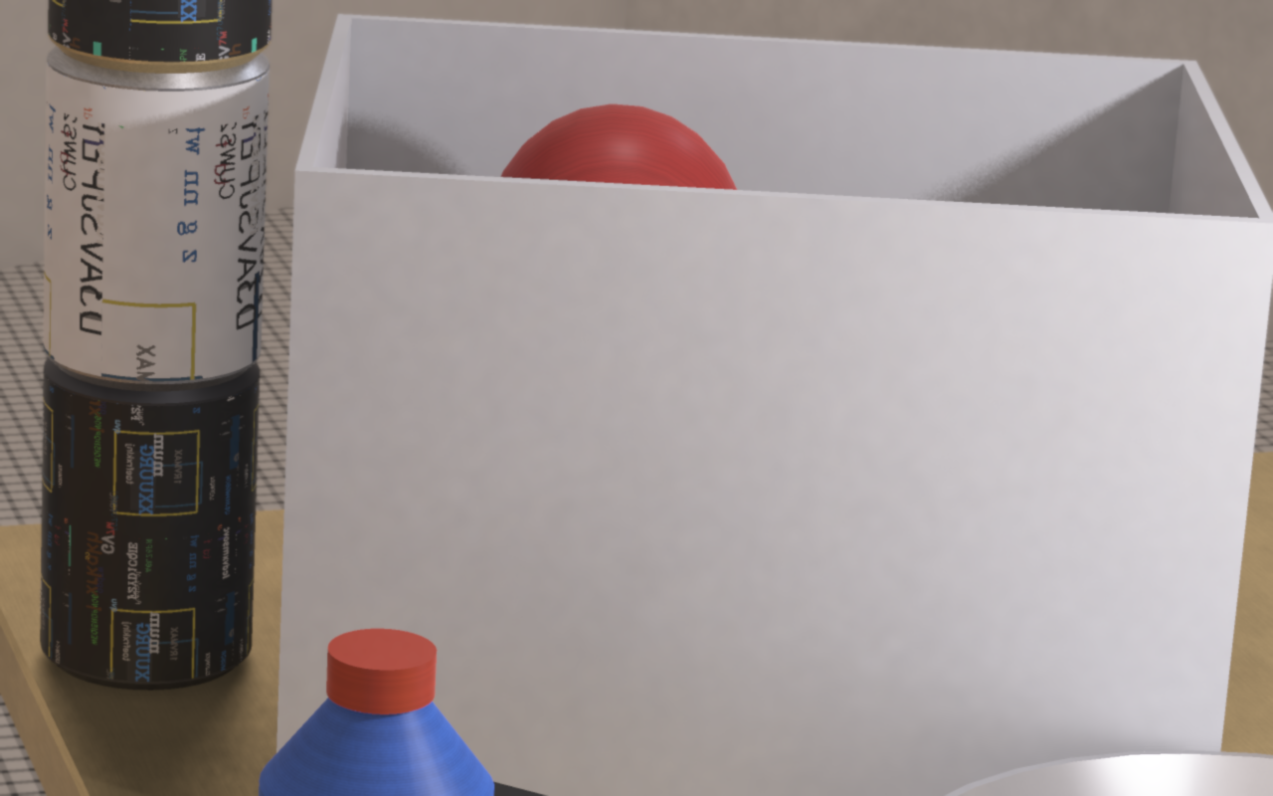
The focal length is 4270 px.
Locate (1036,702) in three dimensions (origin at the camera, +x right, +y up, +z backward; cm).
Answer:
(12.7, -9.7, -135.3)

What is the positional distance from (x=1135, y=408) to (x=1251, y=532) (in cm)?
37.4

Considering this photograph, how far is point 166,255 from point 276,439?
2.765 meters

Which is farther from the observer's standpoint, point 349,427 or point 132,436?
point 132,436

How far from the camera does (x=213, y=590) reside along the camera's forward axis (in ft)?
4.804

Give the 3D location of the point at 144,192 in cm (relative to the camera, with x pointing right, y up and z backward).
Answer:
(-16.2, 6.8, -140.4)

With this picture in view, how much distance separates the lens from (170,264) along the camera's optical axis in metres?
1.413

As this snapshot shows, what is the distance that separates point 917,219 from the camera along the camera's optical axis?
4.270 ft

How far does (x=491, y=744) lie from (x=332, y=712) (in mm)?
193

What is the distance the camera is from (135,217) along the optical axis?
1407mm

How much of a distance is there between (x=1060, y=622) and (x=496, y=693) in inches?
7.07

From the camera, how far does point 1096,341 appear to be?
4.312ft

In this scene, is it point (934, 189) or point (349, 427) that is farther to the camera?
point (934, 189)

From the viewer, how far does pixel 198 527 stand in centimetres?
145.2

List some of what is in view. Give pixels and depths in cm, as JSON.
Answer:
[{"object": "can", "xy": [147, 530], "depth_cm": 144.7}]

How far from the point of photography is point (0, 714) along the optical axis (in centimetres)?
349.7

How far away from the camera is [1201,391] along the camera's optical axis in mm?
1320

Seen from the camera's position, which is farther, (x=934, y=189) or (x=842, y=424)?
(x=934, y=189)
